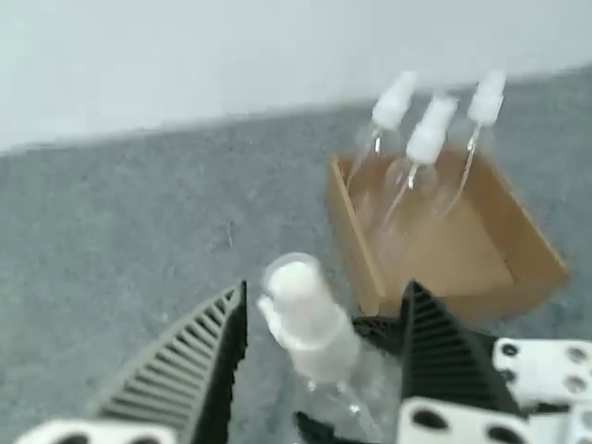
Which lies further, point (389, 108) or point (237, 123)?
point (237, 123)

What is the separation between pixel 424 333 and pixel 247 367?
0.21 meters

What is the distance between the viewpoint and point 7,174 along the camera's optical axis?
1.264 feet

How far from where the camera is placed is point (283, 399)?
27.5 cm

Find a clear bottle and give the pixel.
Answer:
(351, 407)

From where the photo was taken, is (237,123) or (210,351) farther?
(237,123)

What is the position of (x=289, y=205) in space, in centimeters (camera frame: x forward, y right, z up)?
(36.5, -0.5, 1.5)

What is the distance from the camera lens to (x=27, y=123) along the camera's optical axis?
43.0 centimetres

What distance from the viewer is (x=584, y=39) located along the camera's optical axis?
1.692 ft

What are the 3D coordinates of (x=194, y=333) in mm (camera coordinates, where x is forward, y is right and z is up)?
(103, -25, -27)

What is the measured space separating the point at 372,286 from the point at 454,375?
7.38 inches

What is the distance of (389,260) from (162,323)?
0.18m

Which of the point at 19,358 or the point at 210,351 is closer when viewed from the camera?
the point at 210,351

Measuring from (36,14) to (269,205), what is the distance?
0.840 feet

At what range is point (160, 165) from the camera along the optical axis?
0.40 metres

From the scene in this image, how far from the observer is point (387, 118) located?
286mm

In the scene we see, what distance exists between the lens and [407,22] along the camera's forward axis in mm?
451

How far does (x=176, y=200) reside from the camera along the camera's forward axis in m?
0.37
